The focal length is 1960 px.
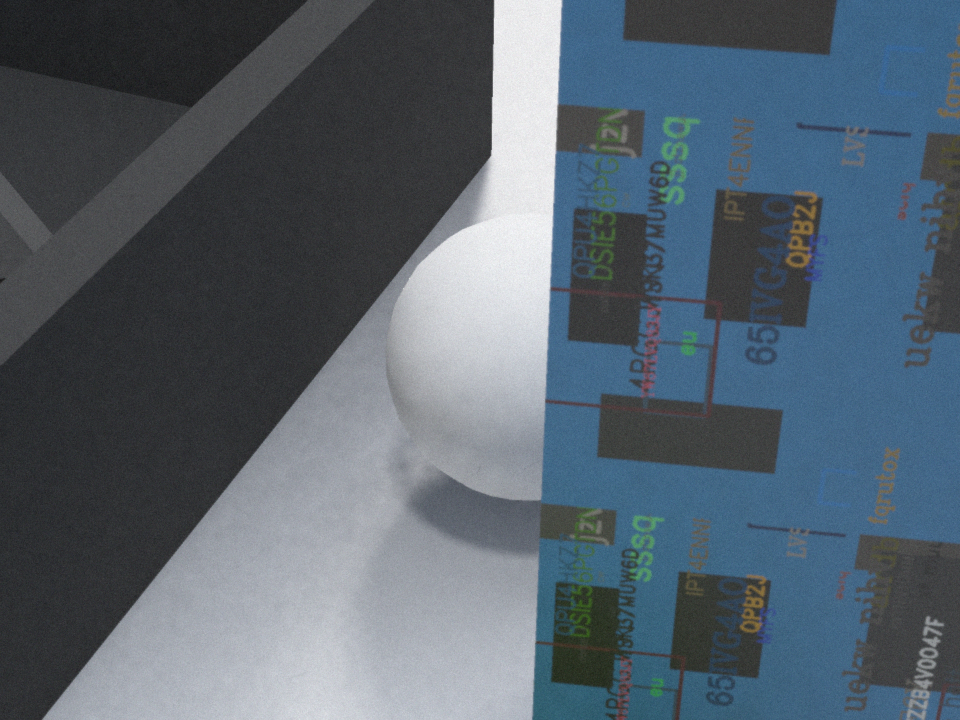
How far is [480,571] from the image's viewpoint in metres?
0.381

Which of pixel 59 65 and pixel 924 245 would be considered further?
pixel 59 65

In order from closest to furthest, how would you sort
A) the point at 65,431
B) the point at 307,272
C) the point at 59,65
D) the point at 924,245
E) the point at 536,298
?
the point at 924,245 → the point at 65,431 → the point at 536,298 → the point at 307,272 → the point at 59,65

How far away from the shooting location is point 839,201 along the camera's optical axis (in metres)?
0.218

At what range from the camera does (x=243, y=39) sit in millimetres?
504

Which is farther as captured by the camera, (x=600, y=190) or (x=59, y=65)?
(x=59, y=65)

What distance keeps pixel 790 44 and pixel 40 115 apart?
0.346 m

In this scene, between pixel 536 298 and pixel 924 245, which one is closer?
pixel 924 245

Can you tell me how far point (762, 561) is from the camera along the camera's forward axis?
25.0cm

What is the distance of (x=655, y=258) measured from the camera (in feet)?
0.740

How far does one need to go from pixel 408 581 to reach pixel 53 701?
71 mm

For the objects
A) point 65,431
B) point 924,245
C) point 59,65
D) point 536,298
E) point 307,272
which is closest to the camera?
point 924,245

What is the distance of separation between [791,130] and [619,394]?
0.136ft

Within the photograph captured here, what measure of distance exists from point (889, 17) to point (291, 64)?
0.203 m

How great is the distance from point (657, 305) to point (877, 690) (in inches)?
2.65

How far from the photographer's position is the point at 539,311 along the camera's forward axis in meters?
0.363

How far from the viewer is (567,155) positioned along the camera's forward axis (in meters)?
0.219

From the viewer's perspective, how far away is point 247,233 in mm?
382

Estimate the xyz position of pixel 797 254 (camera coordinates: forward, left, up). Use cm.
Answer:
(22.3, -3.6, 1.2)

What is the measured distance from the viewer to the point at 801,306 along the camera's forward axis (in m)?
0.227

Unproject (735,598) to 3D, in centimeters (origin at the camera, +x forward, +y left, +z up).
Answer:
(25.5, -3.3, -3.1)

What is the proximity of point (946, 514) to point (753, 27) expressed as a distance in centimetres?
7.0

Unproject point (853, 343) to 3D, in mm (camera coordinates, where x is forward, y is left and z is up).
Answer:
(229, -44, 2)
